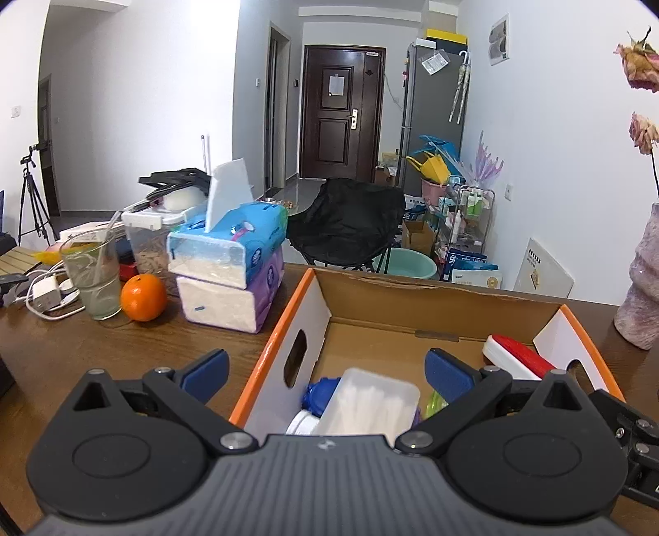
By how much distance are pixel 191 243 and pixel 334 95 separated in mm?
4464

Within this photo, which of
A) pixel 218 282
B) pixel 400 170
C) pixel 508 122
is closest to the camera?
pixel 218 282

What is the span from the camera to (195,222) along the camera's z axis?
12.99 inches

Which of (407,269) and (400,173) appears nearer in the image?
(407,269)

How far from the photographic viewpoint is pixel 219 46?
1.931 m

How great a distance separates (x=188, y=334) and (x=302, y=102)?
4539 millimetres

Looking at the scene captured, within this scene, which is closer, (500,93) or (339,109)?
(500,93)

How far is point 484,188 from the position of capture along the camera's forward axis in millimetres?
1881

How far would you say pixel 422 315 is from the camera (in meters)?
0.354

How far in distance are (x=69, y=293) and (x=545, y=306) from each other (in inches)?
27.82

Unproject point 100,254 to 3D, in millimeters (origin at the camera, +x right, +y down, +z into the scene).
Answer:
(-297, -27, 322)

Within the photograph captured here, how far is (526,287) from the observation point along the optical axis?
121.5 cm

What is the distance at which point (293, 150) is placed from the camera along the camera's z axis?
13.766ft

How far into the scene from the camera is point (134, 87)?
213.1 cm

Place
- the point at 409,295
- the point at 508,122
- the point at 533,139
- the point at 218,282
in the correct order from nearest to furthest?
the point at 218,282 → the point at 409,295 → the point at 533,139 → the point at 508,122

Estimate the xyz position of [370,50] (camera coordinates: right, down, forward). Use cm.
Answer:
(60.0, -318.9, 351.2)

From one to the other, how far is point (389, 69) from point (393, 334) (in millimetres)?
4454

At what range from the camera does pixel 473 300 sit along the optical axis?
33.2 cm

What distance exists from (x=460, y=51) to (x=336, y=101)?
2239 mm

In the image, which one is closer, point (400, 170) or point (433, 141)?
point (433, 141)

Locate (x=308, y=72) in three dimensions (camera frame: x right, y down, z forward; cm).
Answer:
(-28.7, -295.7, 380.6)

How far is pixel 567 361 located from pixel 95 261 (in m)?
0.592

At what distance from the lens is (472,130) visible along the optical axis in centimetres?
217.0
